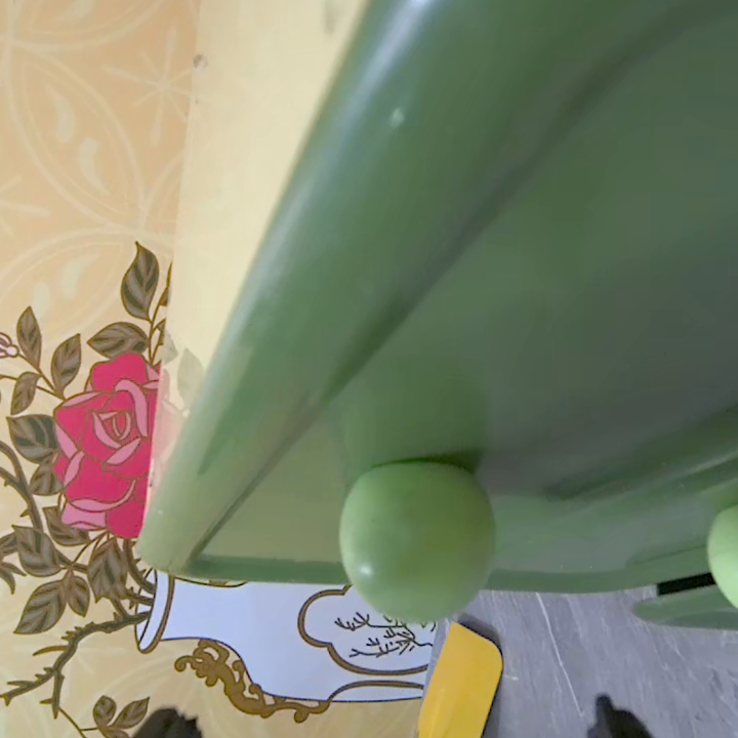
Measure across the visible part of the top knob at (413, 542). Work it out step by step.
Actual span ≈ 2.3 cm
Edge pixels: (338, 542), (495, 542)
Span in the image = 495 − 338 = 157 px
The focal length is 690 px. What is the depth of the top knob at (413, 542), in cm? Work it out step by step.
Distance = focal length × actual span ÷ span in the image = 690 × 2.3 ÷ 157 = 10.1 cm
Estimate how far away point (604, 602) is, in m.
0.336
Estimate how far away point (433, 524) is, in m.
0.100
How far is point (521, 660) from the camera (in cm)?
38.9
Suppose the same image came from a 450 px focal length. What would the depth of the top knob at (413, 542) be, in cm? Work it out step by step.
Distance = focal length × actual span ÷ span in the image = 450 × 2.3 ÷ 157 = 6.6 cm
